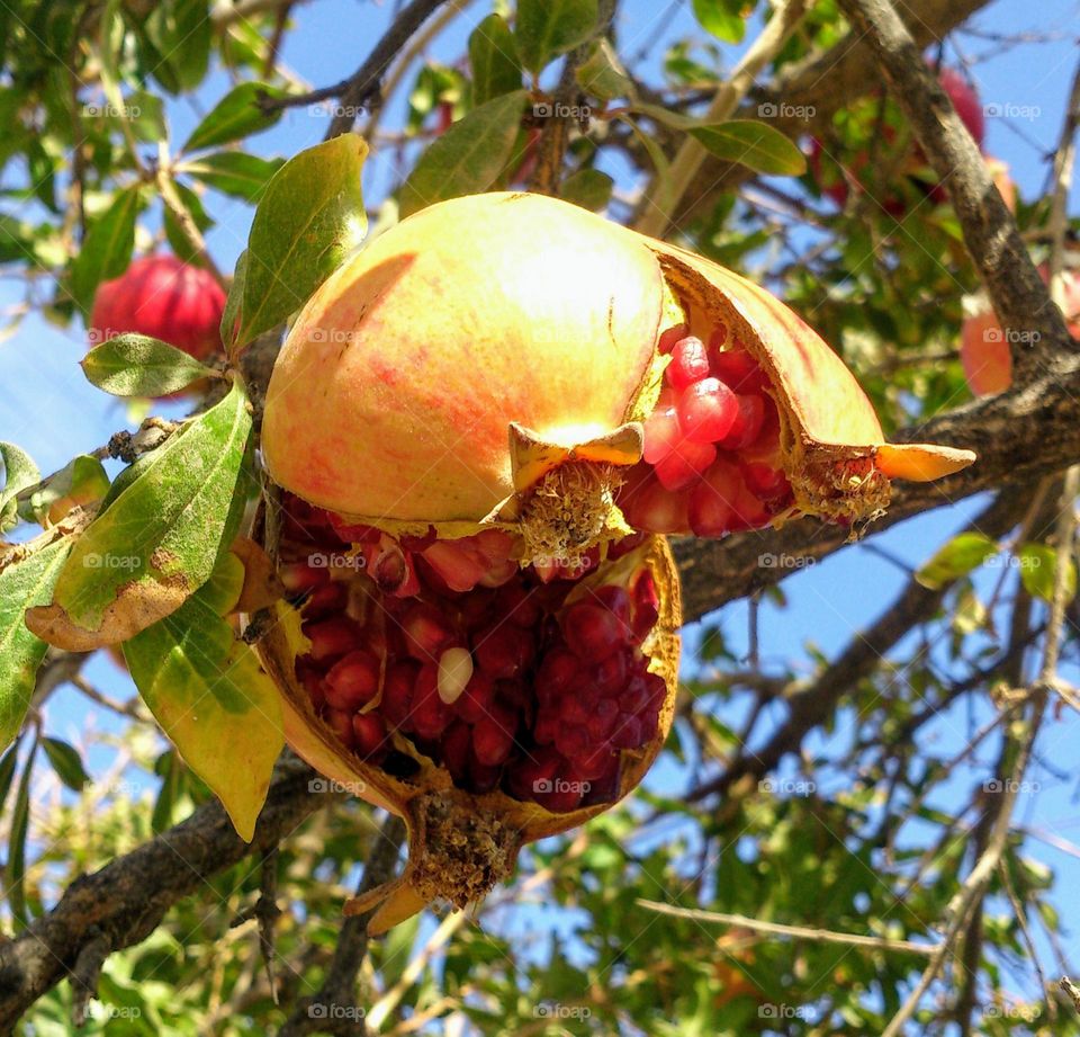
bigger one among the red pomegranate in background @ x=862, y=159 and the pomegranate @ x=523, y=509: the pomegranate
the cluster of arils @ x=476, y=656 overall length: 3 inches
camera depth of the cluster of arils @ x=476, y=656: 16 inches
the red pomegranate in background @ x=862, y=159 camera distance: 29 inches
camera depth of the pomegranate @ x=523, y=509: 13 inches
